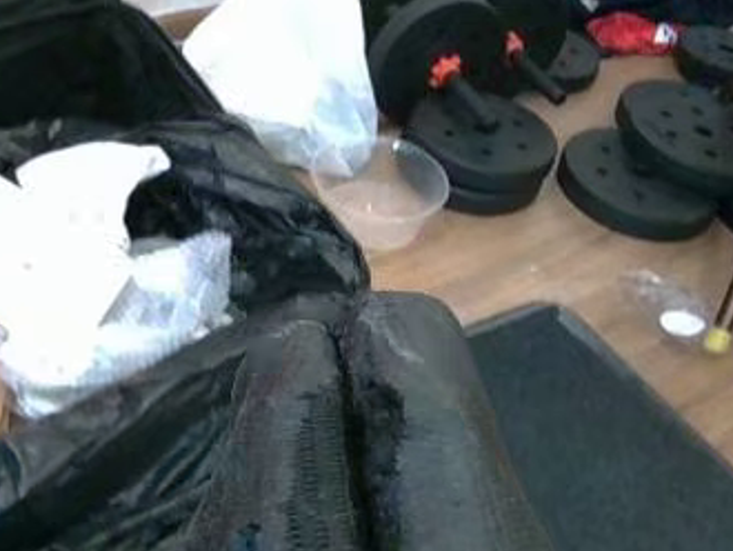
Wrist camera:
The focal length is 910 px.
- nearer the camera? the surface at (81, 25) or the surface at (643, 343)
Answer in a sentence.
- Between the surface at (643, 343) and the surface at (81, 25), the nearer to the camera turns out to be the surface at (81, 25).
- How far into the scene is the surface at (278, 141), counting from the camera? Round it. Answer in a sentence.
- In camera coordinates, the surface at (278, 141) has a depth of 46 in.
- Find the real distance, not the image one, between the surface at (643, 343) and the surface at (278, 141). Round it. Answer in a sentence.
- The surface at (643, 343) and the surface at (278, 141) sit about 20 in from each other.
- Estimate the distance between the camera and the surface at (363, 161). Round it. Answer in a sentence.
- The surface at (363, 161) appears at a camera distance of 47 in.
